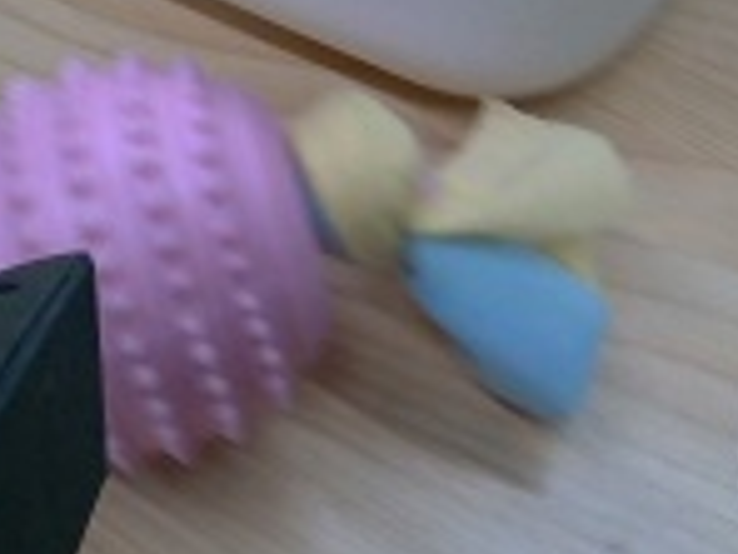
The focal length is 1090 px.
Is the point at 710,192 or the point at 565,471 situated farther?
the point at 710,192

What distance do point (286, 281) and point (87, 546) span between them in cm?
5.5

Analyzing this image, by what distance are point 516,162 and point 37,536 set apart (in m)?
0.104

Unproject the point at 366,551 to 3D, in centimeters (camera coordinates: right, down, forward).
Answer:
(0.0, 4.1, 16.1)

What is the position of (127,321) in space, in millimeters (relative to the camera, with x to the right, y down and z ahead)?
(-29, 5, 131)

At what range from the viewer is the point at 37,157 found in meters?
0.129

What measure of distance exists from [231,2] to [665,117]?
0.086m

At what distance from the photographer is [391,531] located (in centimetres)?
16.3

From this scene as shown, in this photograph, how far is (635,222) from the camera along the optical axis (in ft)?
0.641

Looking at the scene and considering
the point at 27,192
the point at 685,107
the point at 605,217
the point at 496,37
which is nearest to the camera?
the point at 27,192

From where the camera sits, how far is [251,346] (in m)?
0.138

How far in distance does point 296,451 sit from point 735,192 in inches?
3.70

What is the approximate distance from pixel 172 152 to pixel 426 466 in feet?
0.220

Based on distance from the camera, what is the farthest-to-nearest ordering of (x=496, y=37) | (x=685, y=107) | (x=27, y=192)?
(x=685, y=107)
(x=496, y=37)
(x=27, y=192)

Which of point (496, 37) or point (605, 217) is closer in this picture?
point (605, 217)

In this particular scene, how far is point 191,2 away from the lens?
22.3 centimetres

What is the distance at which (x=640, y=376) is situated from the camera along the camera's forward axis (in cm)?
17.8

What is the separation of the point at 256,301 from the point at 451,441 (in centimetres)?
5.0

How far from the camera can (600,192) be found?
158 millimetres

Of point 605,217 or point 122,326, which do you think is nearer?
point 122,326

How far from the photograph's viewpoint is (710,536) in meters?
0.163

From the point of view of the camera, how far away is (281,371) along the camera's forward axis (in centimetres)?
14.2

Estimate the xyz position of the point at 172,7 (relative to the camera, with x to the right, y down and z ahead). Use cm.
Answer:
(-4.1, -5.5, 22.2)
